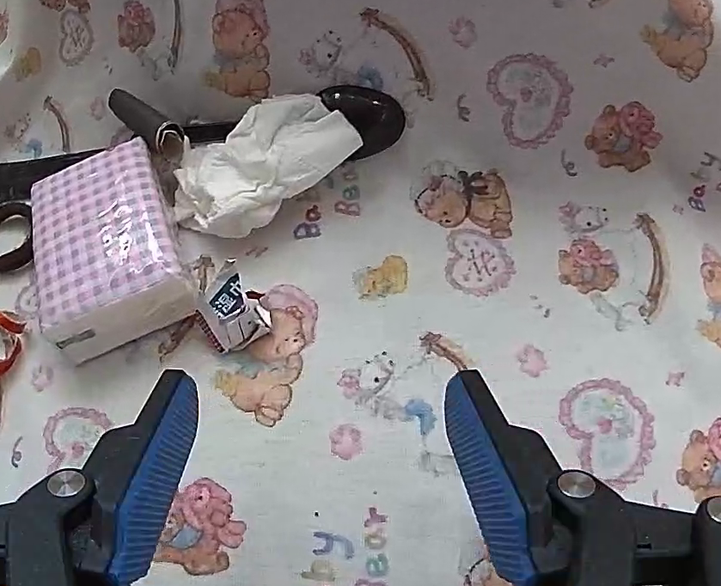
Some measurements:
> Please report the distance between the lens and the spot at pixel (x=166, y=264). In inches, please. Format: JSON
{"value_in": 6.1}
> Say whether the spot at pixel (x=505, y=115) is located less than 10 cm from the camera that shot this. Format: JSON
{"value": false}
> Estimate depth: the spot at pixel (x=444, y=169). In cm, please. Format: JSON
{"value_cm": 19.7}
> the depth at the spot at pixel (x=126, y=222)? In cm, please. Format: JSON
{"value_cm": 16.2}
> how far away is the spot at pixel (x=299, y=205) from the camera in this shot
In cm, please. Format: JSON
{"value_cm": 19.7}
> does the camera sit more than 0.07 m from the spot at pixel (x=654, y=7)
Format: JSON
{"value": true}
